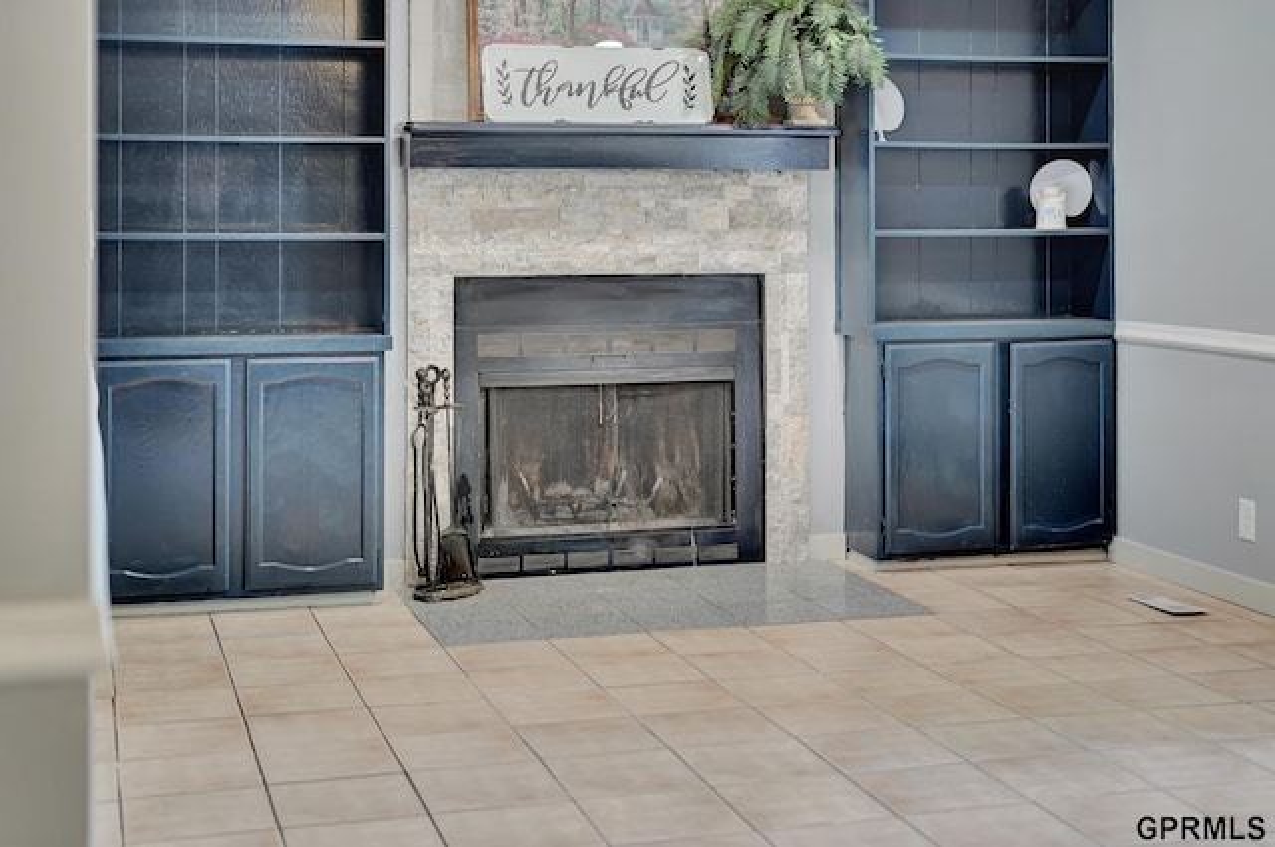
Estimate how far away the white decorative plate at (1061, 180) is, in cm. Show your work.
Edges: (1028, 190), (1093, 190)
Physical size ≈ 25.3 cm
Apparent size = 1093 - 1028 = 65 px
Focal length ≈ 1770 px
Distance = focal length * physical size / apparent size = 1770 * 25.3 / 65 = 688.9 cm
